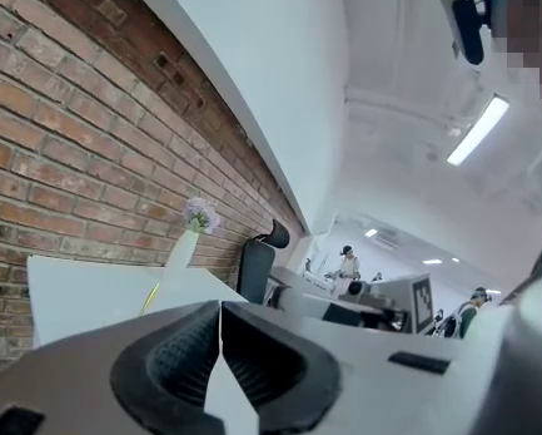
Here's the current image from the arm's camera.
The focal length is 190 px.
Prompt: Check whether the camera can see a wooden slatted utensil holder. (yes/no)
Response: no

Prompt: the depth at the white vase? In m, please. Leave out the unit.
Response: 0.623

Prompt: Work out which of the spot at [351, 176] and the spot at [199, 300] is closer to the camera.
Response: spot at [199, 300]

